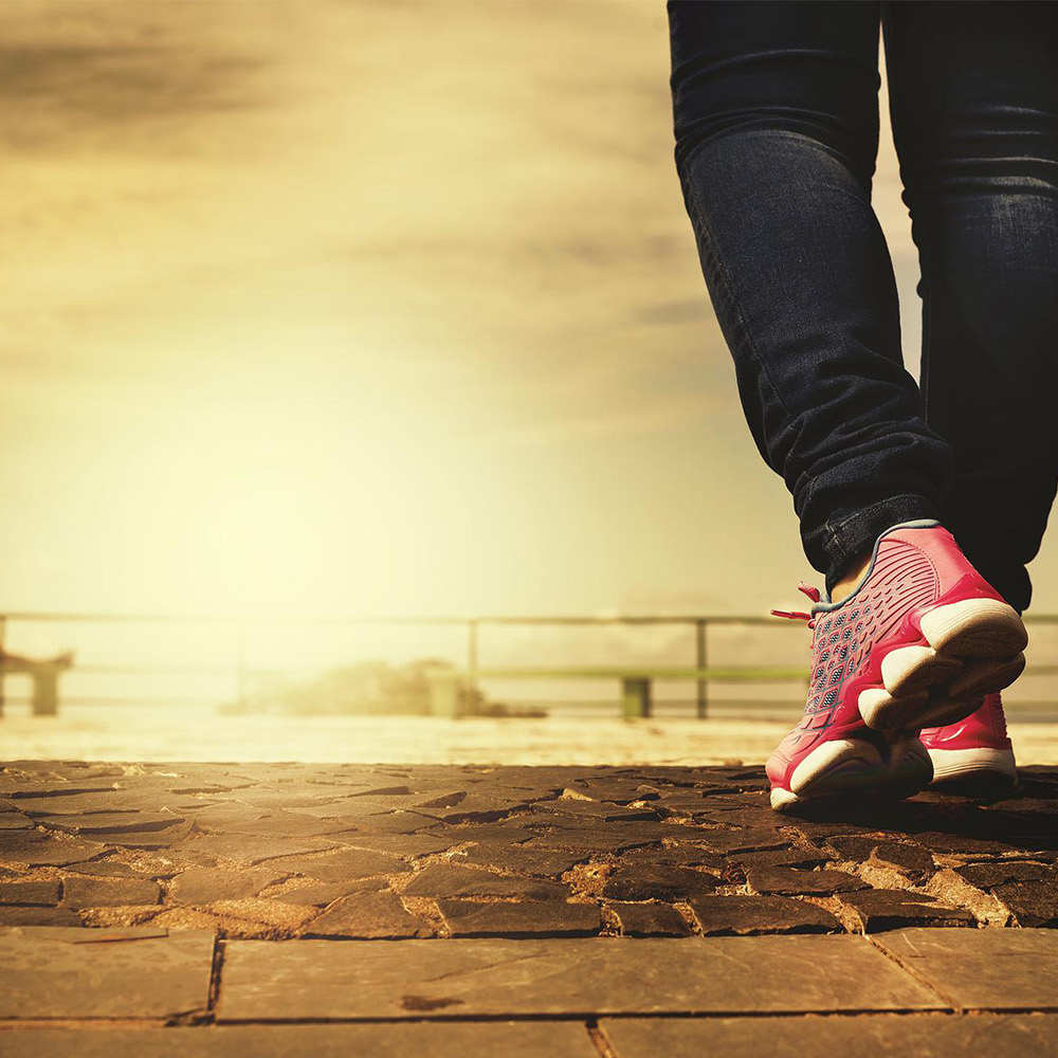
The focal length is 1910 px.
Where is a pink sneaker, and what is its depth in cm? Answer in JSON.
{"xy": [895, 667], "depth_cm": 134.5}
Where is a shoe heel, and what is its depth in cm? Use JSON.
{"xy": [974, 628], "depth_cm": 131.2}
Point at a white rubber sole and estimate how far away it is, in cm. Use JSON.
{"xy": [948, 667], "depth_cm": 133.6}
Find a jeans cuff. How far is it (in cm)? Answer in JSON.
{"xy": [859, 533], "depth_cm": 142.0}
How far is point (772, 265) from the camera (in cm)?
145.6
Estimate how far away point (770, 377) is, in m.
1.468
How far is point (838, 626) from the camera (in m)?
1.442
